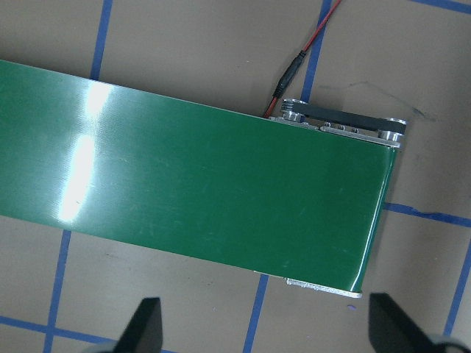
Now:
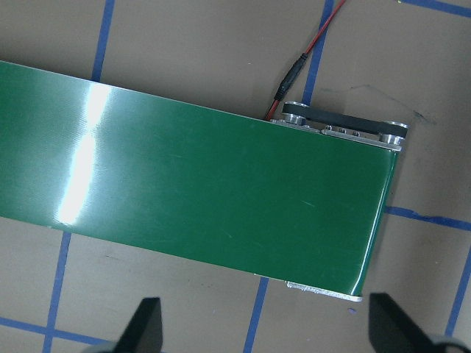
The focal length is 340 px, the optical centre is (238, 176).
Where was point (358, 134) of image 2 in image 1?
[356, 130]
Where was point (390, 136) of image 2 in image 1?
[389, 132]
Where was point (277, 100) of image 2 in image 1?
[275, 97]
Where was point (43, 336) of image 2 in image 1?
[43, 335]
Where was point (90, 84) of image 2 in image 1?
[89, 82]
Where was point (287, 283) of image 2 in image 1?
[287, 280]
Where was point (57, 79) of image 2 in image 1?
[57, 77]
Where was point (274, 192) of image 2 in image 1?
[274, 189]
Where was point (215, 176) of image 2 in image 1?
[215, 173]
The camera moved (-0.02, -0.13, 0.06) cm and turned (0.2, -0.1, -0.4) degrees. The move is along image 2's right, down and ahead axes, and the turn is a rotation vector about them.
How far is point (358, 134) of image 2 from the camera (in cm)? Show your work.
In image 1: (356, 130)
Lens distortion: small
Corrected for the turn = (356, 130) rotated by (-0.2, 0.1, 0.4) degrees = (357, 132)
Disparity in y = 132 - 134 = -2 px, too small to triangulate
Depth by eye ≈ 33.2 cm
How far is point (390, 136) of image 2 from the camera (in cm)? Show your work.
In image 1: (389, 132)
Lens distortion: small
Corrected for the turn = (389, 132) rotated by (-0.2, 0.1, 0.4) degrees = (390, 134)
Disparity in y = 134 - 136 = -2 px, too small to triangulate
Depth by eye ≈ 32.8 cm
